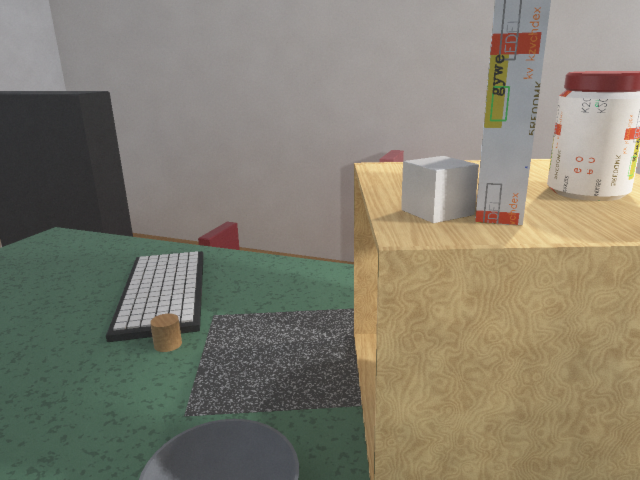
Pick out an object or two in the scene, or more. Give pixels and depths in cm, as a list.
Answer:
- keyboard [159, 295]: 81.5 cm
- cylinder [166, 332]: 67.3 cm

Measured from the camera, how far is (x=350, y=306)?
0.795 m

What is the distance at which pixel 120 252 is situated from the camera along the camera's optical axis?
1.043 metres

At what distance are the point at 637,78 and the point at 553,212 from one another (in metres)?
0.127

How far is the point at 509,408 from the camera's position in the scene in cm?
38.7

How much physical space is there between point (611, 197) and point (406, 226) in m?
0.197

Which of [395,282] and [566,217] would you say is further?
[566,217]

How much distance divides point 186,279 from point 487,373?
2.000 feet

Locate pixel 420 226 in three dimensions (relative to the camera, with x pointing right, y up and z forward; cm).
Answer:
(7.9, 1.1, 38.9)

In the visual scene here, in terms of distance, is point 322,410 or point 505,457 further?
point 322,410

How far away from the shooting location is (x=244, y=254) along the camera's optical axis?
1016 mm

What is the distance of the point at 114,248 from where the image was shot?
1066 millimetres

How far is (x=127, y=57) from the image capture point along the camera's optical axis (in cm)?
346.0

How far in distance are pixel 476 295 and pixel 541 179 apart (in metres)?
0.234

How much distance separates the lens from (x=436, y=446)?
1.312 feet

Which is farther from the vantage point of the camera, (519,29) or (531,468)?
(531,468)

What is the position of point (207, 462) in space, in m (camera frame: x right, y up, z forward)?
(-0.109, -0.216, 0.480)

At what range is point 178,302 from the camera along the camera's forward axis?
784 mm
